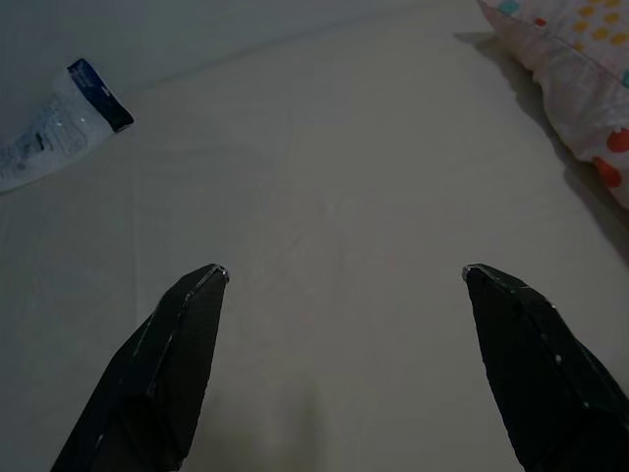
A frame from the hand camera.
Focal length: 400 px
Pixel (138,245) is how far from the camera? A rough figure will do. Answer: Around 52 centimetres
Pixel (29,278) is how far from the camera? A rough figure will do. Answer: Around 54 centimetres
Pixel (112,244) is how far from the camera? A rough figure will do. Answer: Around 54 centimetres
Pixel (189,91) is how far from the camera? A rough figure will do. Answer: Around 78 centimetres
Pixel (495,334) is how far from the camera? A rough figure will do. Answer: Around 9 centimetres
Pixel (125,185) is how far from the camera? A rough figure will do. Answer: Around 62 centimetres
